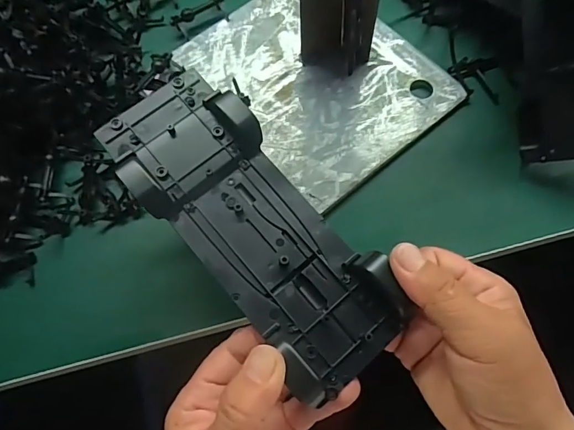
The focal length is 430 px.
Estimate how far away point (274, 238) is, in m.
0.224
